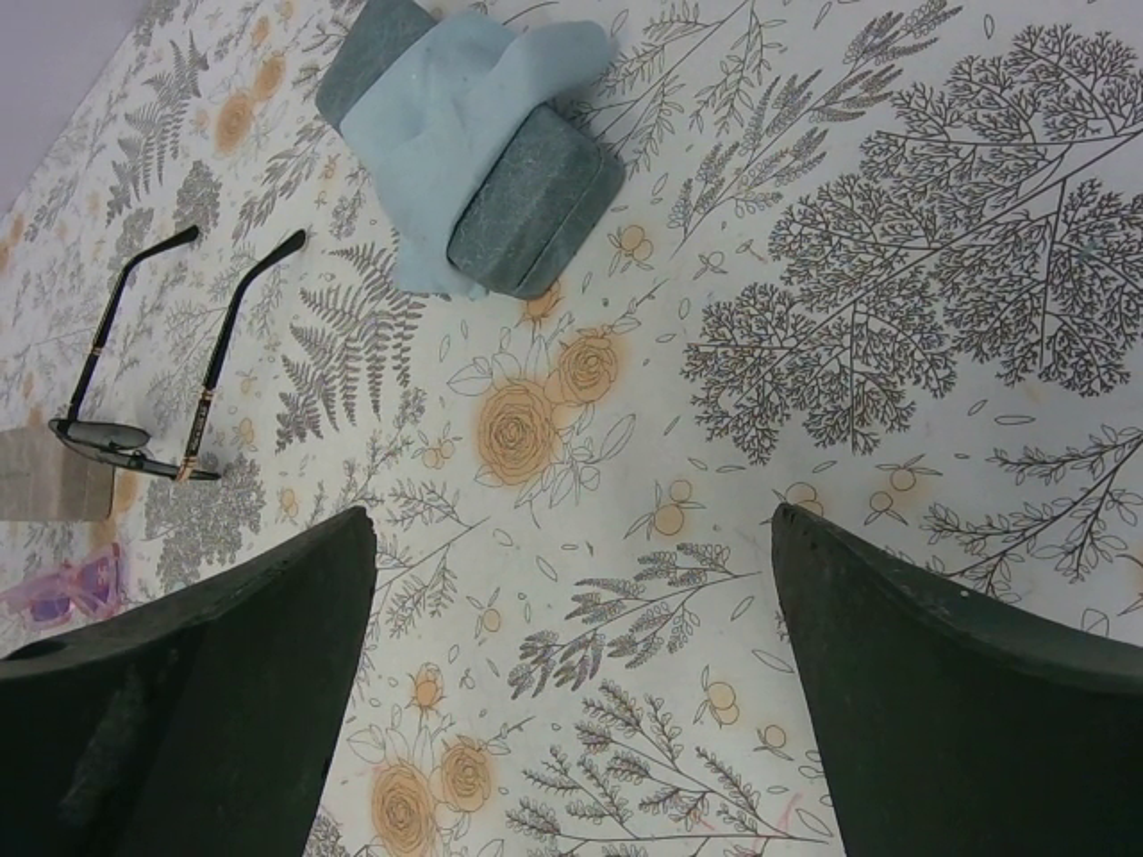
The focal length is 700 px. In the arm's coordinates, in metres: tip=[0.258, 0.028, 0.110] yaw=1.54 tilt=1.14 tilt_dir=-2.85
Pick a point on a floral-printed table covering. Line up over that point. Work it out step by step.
Floral-printed table covering: at (850, 299)
Spot straight below the gripper: (747, 536)
Offset right in the image ≈ 0.038 m
Offset up in the image ≈ 0.073 m
Image right, in the arm's axes = (cos(yaw), sin(yaw)) = (cos(1.54), sin(1.54)) = (0.031, 1.000)
Image up, in the arm's axes = (-sin(yaw), cos(yaw)) = (-1.000, 0.031)
Move = offset right * image right + offset up * image up = 0.038 * (0.031, 1.000) + 0.073 * (-1.000, 0.031) = (-0.072, 0.040) m
New position = tip + move = (0.258, 0.028) + (-0.072, 0.040) = (0.186, 0.068) m
Length of the move = sqrt((-0.072)^2 + 0.040^2) = 0.082 m
Lined up before the move (within 0.02 m)? 0.082 >= 0.02, so no
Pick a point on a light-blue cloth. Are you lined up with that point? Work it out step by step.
Light-blue cloth: at (431, 129)
Spot straight below the gripper: (747, 536)
Offset right in the image ≈ -0.104 m
Offset up in the image ≈ 0.161 m
Image right, in the arm's axes = (cos(yaw), sin(yaw)) = (cos(1.54), sin(1.54)) = (0.031, 1.000)
Image up, in the arm's axes = (-sin(yaw), cos(yaw)) = (-1.000, 0.031)
Move = offset right * image right + offset up * image up = -0.104 * (0.031, 1.000) + 0.161 * (-1.000, 0.031) = (-0.164, -0.099) m
New position = tip + move = (0.258, 0.028) + (-0.164, -0.099) = (0.094, -0.071) m
Length of the move = sqrt((-0.164)^2 + (-0.099)^2) = 0.192 m
Lined up (within 0.02 m)? 0.192 >= 0.02, so no
